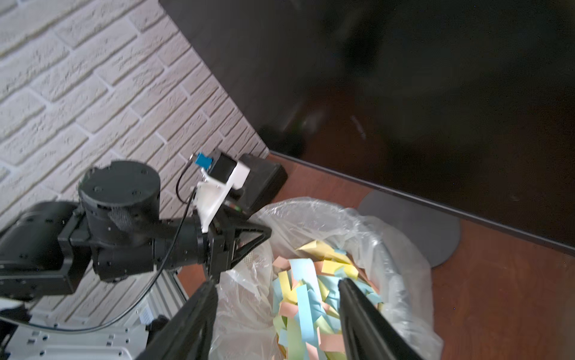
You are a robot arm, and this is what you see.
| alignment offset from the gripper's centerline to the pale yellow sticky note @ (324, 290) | 7 centimetres to the right and 21 centimetres down |
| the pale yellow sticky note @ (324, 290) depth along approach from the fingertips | 15 centimetres |
